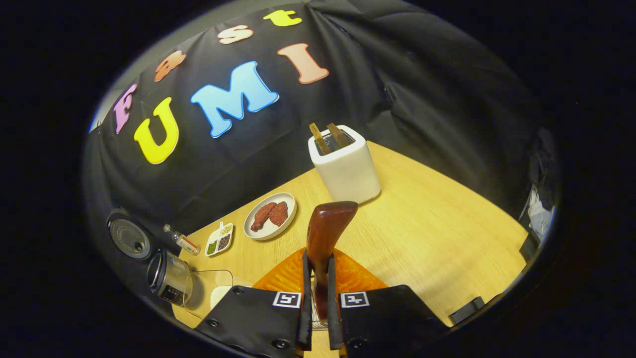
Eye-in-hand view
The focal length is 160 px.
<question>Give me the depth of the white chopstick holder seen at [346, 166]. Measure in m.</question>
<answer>about 0.308 m</answer>
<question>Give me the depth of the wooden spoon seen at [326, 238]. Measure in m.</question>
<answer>about 0.102 m</answer>
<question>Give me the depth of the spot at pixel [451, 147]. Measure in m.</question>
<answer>about 0.501 m</answer>
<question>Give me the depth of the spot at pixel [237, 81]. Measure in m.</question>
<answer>about 0.520 m</answer>
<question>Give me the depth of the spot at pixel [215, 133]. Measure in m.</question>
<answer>about 0.599 m</answer>
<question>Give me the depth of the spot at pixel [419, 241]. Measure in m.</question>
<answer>about 0.234 m</answer>
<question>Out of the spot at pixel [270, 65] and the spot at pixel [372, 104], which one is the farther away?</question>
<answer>the spot at pixel [372, 104]</answer>
